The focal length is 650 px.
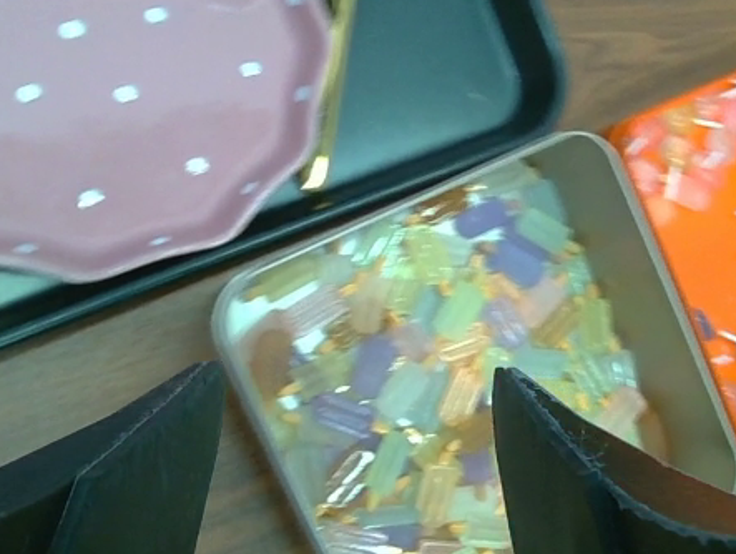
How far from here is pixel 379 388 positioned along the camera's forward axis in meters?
0.29

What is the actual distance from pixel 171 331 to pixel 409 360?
105 millimetres

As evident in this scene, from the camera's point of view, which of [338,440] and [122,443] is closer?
[122,443]

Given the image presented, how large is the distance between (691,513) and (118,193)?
0.24 metres

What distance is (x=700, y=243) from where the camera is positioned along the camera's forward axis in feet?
1.15

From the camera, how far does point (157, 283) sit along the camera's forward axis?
0.817 feet

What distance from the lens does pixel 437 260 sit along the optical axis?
307mm

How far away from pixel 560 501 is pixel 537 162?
0.810 ft

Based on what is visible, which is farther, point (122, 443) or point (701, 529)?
point (122, 443)

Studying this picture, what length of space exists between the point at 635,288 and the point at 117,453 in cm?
26.3

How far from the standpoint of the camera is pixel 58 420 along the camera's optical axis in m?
0.25

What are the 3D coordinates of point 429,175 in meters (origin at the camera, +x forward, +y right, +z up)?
(0.288, 0.028, 0.045)

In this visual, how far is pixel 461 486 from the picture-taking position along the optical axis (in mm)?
301

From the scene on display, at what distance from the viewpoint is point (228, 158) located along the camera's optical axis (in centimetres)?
27.1

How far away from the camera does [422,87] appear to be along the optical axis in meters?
0.31

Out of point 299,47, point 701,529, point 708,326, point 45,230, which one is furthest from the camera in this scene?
point 708,326

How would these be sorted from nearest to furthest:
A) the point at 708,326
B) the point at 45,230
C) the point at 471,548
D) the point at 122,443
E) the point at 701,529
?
the point at 701,529 < the point at 122,443 < the point at 45,230 < the point at 471,548 < the point at 708,326

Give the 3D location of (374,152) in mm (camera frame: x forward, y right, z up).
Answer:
(302, 3, 58)

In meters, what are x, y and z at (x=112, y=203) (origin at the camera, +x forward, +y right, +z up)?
(0.255, -0.100, 0.029)

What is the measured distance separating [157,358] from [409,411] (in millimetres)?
113

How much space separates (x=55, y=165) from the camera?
0.25m

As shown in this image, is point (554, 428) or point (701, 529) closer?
point (701, 529)

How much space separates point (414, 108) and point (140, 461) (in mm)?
245
